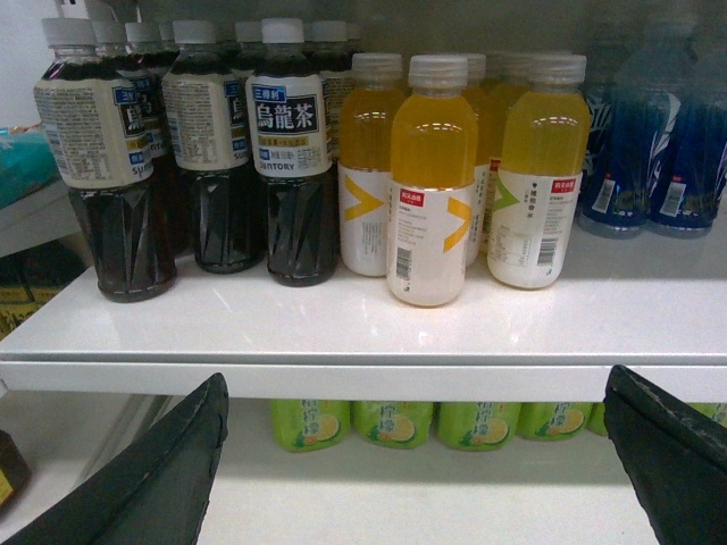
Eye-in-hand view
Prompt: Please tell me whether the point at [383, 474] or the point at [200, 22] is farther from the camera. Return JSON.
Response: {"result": "point at [383, 474]"}

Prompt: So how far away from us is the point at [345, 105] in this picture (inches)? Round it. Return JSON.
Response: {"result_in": 14}

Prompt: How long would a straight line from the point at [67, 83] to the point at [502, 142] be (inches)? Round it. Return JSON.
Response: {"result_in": 13}

